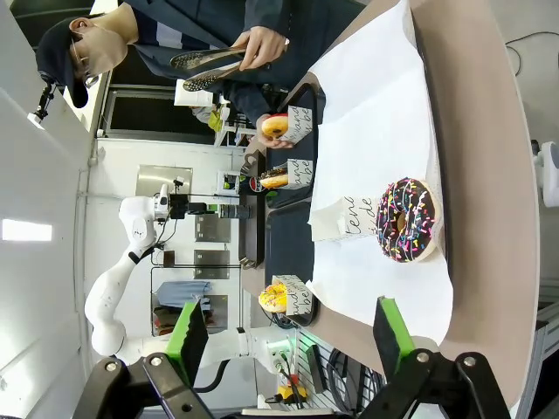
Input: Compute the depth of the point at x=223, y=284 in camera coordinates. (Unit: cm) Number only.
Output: 412.6
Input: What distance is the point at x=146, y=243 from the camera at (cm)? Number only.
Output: 96.6
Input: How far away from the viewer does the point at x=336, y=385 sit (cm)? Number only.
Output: 75.3
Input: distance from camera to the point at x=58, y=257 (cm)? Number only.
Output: 296.1
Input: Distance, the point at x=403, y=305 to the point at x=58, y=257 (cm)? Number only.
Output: 366.9
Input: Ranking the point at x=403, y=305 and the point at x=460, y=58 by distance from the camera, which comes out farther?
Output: point at x=403, y=305
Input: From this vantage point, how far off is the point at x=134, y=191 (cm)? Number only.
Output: 381.3
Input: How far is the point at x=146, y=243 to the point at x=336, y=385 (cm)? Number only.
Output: 71.1
